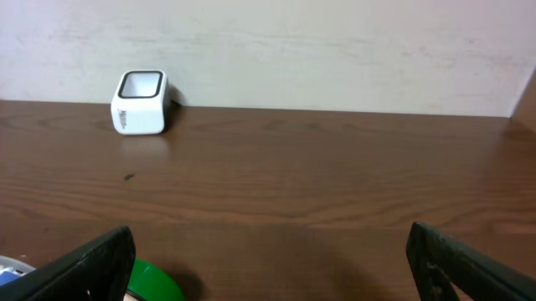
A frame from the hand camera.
### Gripper pointing at the green-lidded jar with under 50 millimeters of offset from its axis? True or false?
False

